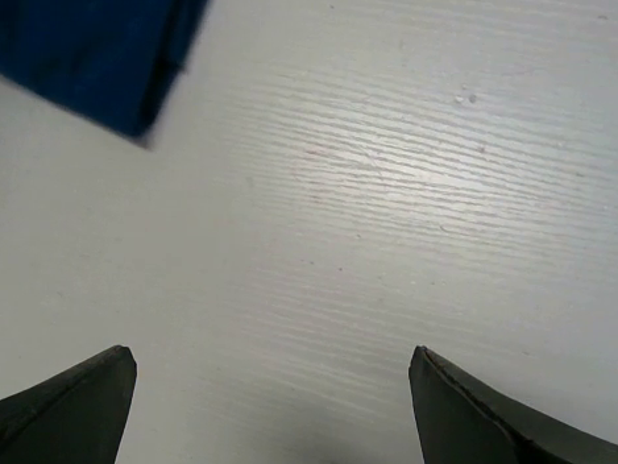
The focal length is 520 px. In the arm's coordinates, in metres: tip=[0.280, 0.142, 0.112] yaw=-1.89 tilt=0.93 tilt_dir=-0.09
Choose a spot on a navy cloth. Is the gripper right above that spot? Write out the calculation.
Navy cloth: pixel (98, 45)
Going straight down, the gripper lands at: (341, 340)
Offset right in the picture ~ -0.128 m
Offset up in the picture ~ 0.151 m
Picture right, in the arm's axes = (cos(yaw), sin(yaw)) = (cos(-1.89), sin(-1.89)) = (-0.314, -0.949)
Picture up, in the arm's axes = (-sin(yaw), cos(yaw)) = (0.949, -0.314)
Move = offset right * picture right + offset up * picture up = -0.128 * (-0.314, -0.949) + 0.151 * (0.949, -0.314) = (0.183, 0.074) m
New position = tip + move = (0.280, 0.142) + (0.183, 0.074) = (0.463, 0.216) m
Distance to move = sqrt(0.183**2 + 0.074**2) = 0.197 m
Lined up (within 0.02 m)? 0.197 >= 0.02, so no
